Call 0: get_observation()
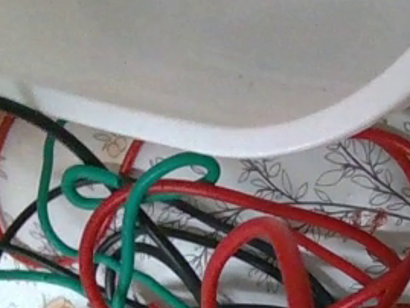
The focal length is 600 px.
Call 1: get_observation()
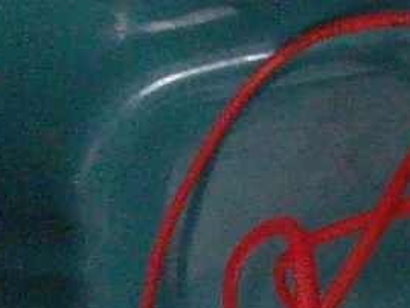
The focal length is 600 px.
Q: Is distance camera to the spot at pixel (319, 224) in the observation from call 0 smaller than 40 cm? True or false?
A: true
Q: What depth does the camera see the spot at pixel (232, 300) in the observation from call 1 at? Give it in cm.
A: Roughly 15.5 cm from the viewpoint.
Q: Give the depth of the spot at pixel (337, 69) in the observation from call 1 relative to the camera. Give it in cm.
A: Looks like 15.6 cm.
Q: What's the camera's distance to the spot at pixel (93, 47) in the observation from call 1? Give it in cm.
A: Roughly 15.1 cm.
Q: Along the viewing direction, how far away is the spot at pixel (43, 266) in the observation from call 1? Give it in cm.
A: Close to 15.8 cm.
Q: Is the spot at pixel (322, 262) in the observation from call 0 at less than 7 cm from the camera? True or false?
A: false
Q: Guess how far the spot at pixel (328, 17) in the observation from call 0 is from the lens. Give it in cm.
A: Estimated at 16.8 cm.
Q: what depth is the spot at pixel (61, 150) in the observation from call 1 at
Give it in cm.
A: Depth: 16.5 cm.
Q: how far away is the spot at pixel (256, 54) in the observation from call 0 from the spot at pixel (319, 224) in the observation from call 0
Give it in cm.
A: Around 5.6 cm, point to point.
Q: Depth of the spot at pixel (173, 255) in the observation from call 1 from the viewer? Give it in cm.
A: Its depth is about 16.3 cm.
